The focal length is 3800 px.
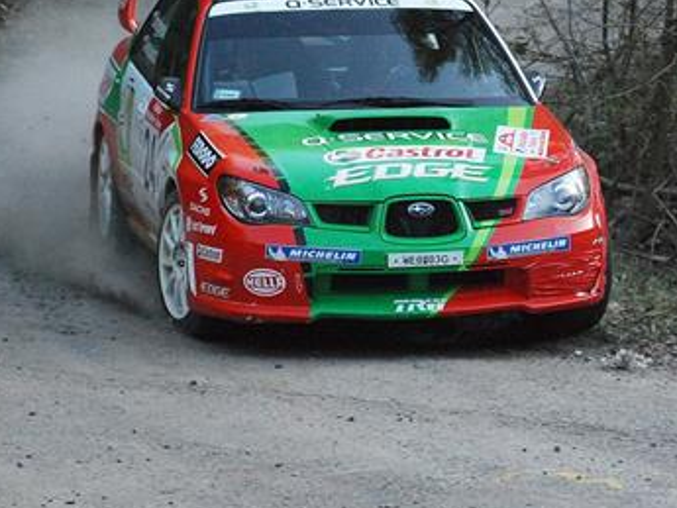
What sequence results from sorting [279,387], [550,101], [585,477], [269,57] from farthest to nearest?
[550,101] → [269,57] → [279,387] → [585,477]

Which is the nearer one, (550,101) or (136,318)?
(136,318)

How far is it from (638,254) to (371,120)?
6.10m

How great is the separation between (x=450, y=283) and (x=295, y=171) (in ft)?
3.04

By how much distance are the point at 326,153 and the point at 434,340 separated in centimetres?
120

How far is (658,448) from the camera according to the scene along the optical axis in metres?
15.3

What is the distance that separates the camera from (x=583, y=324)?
62.5 feet

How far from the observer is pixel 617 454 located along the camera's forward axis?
15.1 meters

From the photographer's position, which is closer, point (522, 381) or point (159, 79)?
point (522, 381)

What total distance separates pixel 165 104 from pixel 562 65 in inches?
280

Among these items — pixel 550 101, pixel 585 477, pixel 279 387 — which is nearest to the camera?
pixel 585 477

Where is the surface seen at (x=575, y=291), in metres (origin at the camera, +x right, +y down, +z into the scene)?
(1.16, 0.18, 18.63)

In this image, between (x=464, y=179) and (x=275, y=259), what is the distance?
1.03m

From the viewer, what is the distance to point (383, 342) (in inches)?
753

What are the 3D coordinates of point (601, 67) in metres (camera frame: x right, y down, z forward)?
(1.84, -1.30, 26.54)

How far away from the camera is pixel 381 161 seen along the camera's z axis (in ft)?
60.5

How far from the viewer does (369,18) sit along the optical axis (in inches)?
819

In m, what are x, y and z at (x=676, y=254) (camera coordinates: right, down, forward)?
(2.26, 0.00, 25.42)

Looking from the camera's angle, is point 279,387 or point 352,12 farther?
point 352,12

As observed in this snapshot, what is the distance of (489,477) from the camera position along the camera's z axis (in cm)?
1443

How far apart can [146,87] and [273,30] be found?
4.53 ft

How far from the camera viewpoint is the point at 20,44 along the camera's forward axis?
39752mm

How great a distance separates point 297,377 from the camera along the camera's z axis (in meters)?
17.5
